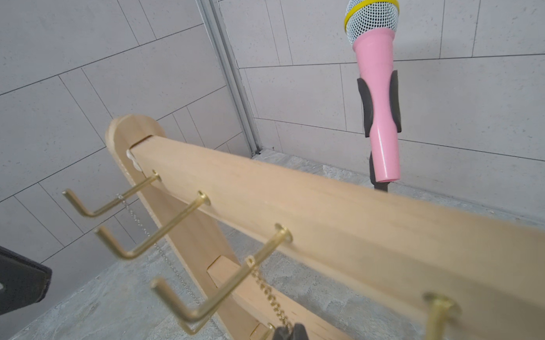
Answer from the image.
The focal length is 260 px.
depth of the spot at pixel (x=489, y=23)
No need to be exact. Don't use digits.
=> two hundred ninety-eight millimetres
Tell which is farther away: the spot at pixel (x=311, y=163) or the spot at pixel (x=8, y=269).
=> the spot at pixel (x=311, y=163)
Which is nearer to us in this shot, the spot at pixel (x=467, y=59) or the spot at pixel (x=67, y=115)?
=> the spot at pixel (x=467, y=59)
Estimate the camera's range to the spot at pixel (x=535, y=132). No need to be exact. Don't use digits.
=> three hundred eight millimetres
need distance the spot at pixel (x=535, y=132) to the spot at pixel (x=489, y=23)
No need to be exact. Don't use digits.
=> one hundred thirty-six millimetres
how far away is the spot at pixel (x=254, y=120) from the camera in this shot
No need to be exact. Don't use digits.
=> seven hundred forty millimetres
